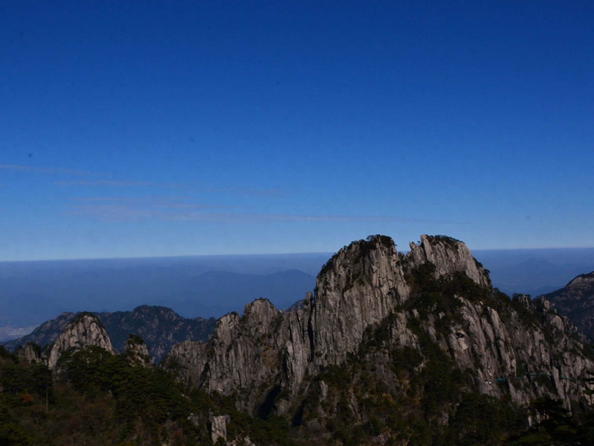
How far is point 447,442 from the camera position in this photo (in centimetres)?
7050

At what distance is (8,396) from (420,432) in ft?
195

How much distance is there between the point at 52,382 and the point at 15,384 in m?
5.07

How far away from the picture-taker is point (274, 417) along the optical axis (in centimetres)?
7581

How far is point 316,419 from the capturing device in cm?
7717

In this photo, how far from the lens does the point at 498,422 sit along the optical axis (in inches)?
2897

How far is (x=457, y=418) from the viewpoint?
74304 mm

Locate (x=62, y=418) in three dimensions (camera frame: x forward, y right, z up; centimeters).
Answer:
(4558, -2414, -2016)

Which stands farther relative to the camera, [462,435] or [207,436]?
[462,435]

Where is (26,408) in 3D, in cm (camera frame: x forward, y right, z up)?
(4457, -2714, -1868)

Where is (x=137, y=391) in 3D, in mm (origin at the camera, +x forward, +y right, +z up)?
(50437, -18028, -19115)

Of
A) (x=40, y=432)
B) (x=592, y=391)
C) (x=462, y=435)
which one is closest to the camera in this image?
(x=592, y=391)

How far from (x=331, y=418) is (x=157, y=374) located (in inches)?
1277

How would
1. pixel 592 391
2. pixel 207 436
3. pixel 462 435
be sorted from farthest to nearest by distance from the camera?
pixel 462 435
pixel 207 436
pixel 592 391

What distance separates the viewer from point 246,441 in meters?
53.5

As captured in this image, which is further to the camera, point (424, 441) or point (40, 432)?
point (424, 441)

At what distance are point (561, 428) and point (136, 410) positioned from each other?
40.5 metres

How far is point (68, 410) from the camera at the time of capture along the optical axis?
4710cm

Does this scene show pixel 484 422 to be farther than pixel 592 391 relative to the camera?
Yes

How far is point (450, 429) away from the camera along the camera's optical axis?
72.9 meters

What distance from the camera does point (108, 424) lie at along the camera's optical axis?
151 ft

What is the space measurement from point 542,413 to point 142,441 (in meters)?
37.2

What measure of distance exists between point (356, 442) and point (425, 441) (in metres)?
11.8
